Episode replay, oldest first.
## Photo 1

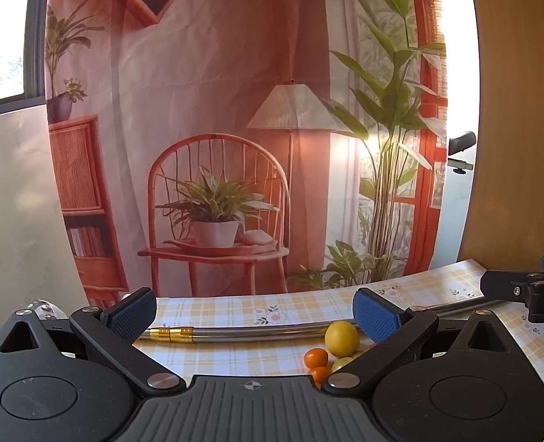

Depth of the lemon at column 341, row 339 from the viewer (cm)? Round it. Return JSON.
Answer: {"answer_cm": 46}
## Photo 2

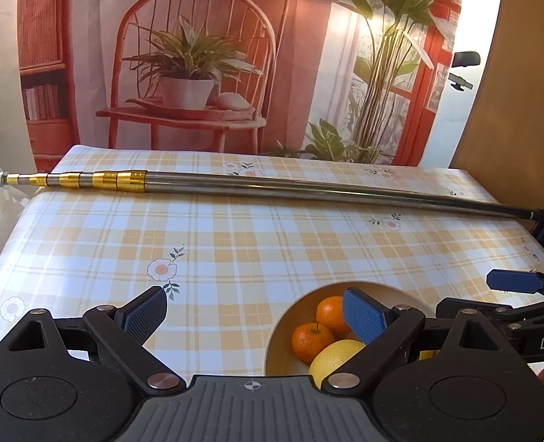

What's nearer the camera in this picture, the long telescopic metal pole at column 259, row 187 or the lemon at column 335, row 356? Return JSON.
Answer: {"answer": "lemon"}
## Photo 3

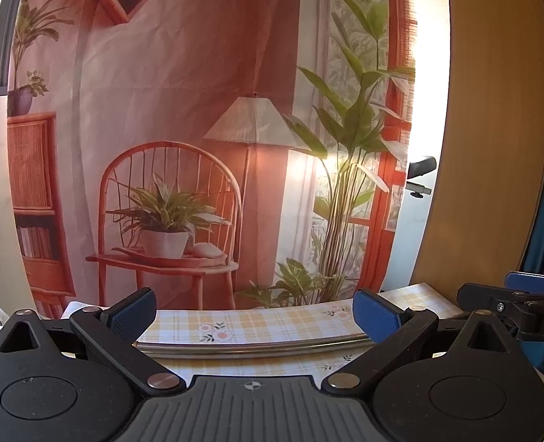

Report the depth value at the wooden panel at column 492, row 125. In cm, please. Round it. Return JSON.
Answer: {"answer_cm": 60}
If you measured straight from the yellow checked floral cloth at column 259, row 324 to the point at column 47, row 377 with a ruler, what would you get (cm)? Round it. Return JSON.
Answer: {"answer_cm": 58}
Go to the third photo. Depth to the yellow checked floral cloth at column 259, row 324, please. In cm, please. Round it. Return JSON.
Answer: {"answer_cm": 60}
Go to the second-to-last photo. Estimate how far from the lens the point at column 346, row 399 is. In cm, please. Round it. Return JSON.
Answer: {"answer_cm": 6}
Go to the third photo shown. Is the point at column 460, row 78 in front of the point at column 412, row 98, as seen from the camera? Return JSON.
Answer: {"answer": true}
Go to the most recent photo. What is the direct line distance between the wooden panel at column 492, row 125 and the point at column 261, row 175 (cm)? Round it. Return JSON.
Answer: {"answer_cm": 64}
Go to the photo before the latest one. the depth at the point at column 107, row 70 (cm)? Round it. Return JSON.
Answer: {"answer_cm": 64}
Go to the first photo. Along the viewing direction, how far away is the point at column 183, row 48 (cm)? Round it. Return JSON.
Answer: {"answer_cm": 70}
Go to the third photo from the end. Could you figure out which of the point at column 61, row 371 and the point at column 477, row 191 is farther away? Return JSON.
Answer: {"answer": "point at column 477, row 191"}
